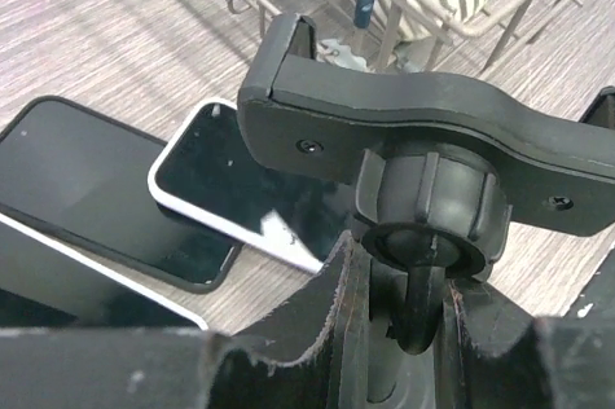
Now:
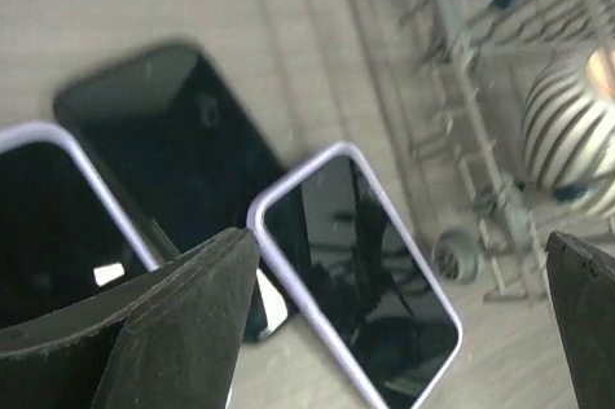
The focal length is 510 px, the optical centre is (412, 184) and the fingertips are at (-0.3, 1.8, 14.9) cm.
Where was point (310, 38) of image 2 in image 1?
[155, 44]
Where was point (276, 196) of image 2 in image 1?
[160, 163]
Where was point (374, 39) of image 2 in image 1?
[214, 13]
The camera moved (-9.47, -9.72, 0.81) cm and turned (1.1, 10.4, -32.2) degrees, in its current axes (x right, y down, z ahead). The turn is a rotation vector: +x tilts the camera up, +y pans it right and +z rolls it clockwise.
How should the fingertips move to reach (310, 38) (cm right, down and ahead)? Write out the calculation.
Match in image 1: (155, 44)
Lens distortion: small
Corrected for the turn = (155, 44) rotated by (-1.1, -10.4, 32.2) degrees = (162, -111)
Shift in y = -111 − 38 = -149 px
Pixels from centre = -111 − 184 = -295 px
Depth = (focal length × move down − pixels from centre × move ahead) ÷ shift = (510 × (-9.72) − (-295) × 0.81) ÷ (-149) = (-4957.2 − (-238.95)) ÷ (-149) = -4718.25 ÷ (-149) = 31.7 cm
Right of the camera = (x − centre x) × depth ÷ focal length = (310 − 412) × 31.7 ÷ 510 = -6.3 cm
Down from the camera = (y − centre y) × depth ÷ focal length = (38 − 184) × 31.7 ÷ 510 = -9.1 cm
Offset = (right, down, depth) − fingertips = (-6.3, -9.1, 31.7) − (-0.3, 1.8, 14.9) = (-6.0, -10.9, 16.8) cm
Would closing now pinch that exact spot? no
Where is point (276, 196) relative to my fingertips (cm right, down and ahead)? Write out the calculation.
Match in image 1: (160, 163)
Lens distortion: small
Corrected for the turn = (160, 163) rotated by (-1.1, -10.4, 32.2) degrees = (93, -1)
Shift in y = -1 − 196 = -197 px
Pixels from centre = -1 − 184 = -185 px
Depth = (focal length × move down − pixels from centre × move ahead) ÷ shift = (510 × (-9.72) − (-185) × 0.81) ÷ (-197) = (-4957.2 − (-149.85)) ÷ (-197) = -4807.35 ÷ (-197) = 24.4 cm
Right of the camera = (x − centre x) × depth ÷ focal length = (276 − 412) × 24.4 ÷ 510 = -6.5 cm
Down from the camera = (y − centre y) × depth ÷ focal length = (196 − 184) × 24.4 ÷ 510 = 0.6 cm
Offset = (right, down, depth) − fingertips = (-6.5, 0.6, 24.4) − (-0.3, 1.8, 14.9) = (-6.2, -1.2, 9.5) cm
Would closing now pinch that exact spot? no
